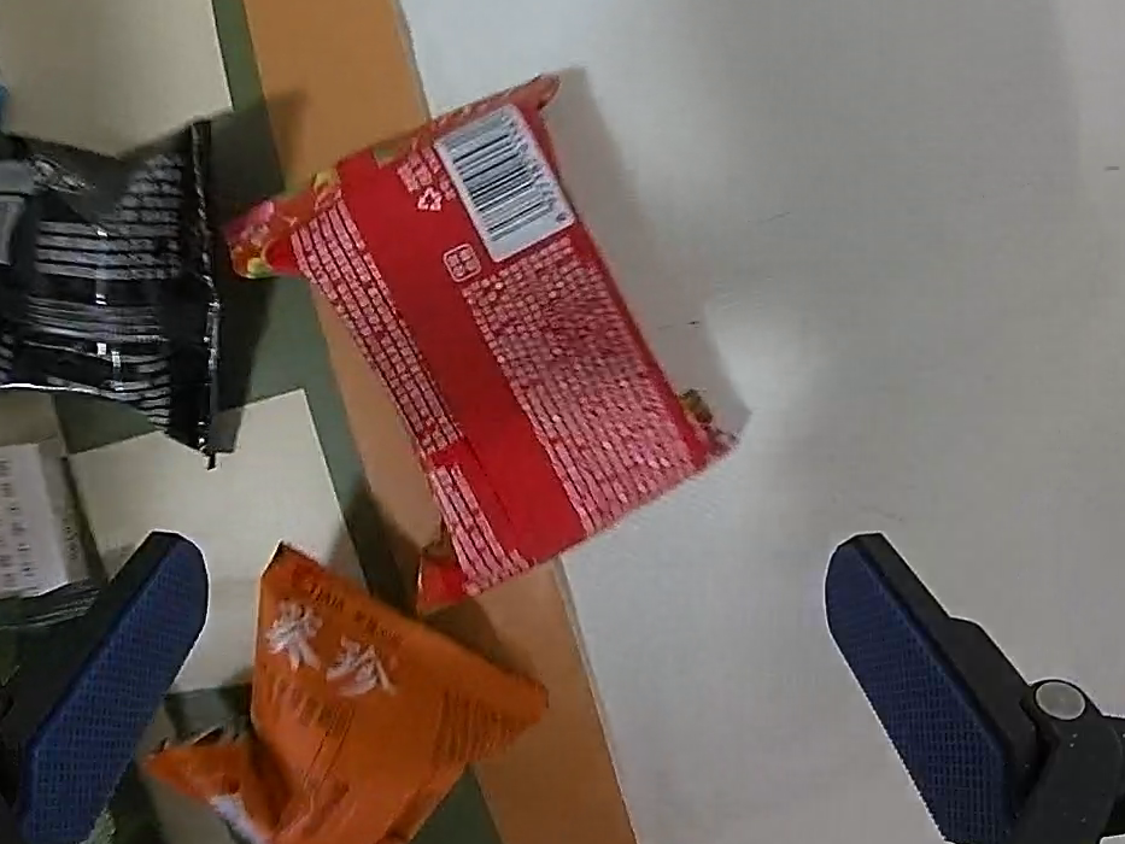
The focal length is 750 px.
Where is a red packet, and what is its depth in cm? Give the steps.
Pixel: (450, 245)
Edges: (383, 146), (572, 545)
Span in pixels = √((572 − 383)² + (545 − 146)²) = 441 px
True span ≈ 11.3 cm
Distance from the camera = focal length × true span ÷ span in pixels = 750 × 11.3 ÷ 441 = 19.2 cm
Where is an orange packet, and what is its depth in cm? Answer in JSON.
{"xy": [370, 708], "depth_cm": 18.1}
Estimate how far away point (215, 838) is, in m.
0.200
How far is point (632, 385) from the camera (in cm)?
18.4
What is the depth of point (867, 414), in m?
0.185
